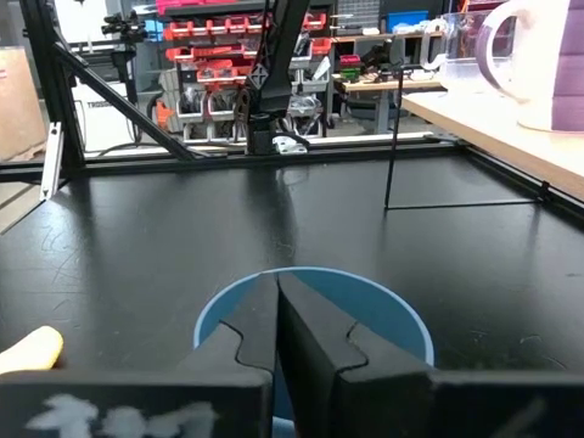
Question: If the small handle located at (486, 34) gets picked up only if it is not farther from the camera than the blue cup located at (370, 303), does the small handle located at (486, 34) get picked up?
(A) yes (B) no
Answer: B

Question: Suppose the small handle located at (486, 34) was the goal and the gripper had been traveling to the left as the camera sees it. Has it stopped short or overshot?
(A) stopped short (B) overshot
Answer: B

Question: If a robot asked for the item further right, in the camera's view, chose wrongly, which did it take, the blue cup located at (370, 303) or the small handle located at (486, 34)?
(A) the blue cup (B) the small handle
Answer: A

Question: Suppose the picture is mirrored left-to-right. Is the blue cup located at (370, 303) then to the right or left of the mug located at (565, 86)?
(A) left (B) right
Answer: B

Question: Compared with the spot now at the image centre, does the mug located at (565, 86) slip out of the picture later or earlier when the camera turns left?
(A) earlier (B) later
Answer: A

